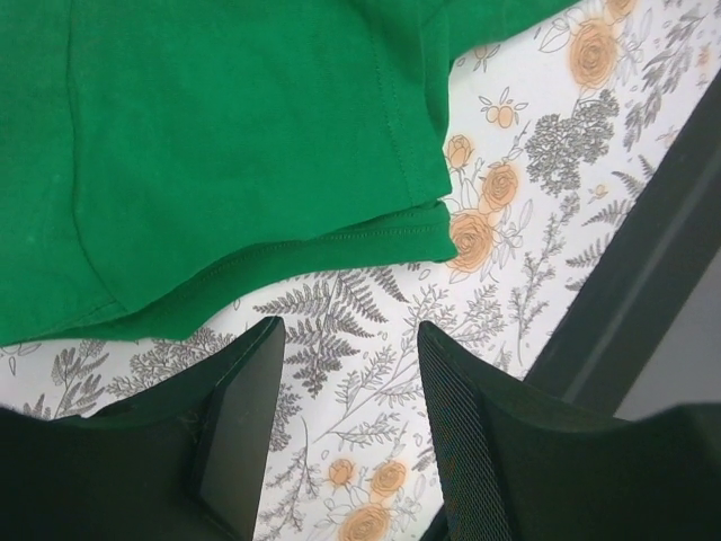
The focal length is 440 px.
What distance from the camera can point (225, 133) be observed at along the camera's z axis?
0.179m

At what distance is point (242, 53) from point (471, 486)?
17.1cm

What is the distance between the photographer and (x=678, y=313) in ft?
1.285

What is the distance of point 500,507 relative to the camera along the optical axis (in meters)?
0.067

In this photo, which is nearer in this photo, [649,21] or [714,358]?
[649,21]

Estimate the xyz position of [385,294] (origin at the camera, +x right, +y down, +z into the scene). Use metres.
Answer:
(0.021, 0.012, 0.272)

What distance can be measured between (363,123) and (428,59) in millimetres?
41

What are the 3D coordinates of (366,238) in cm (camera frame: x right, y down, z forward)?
(0.8, -1.8, 22.2)

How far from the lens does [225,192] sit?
180 mm

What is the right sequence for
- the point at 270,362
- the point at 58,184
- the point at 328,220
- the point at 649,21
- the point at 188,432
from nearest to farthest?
1. the point at 188,432
2. the point at 270,362
3. the point at 58,184
4. the point at 328,220
5. the point at 649,21

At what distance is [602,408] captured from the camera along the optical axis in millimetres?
385

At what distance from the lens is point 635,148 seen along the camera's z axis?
31.9cm

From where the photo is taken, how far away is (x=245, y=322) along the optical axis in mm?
243

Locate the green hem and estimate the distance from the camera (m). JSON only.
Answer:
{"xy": [299, 258], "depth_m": 0.224}

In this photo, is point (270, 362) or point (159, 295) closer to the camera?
point (270, 362)

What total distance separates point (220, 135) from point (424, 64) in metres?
0.095

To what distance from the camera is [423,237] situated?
0.227 meters

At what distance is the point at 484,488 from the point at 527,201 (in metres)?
0.255
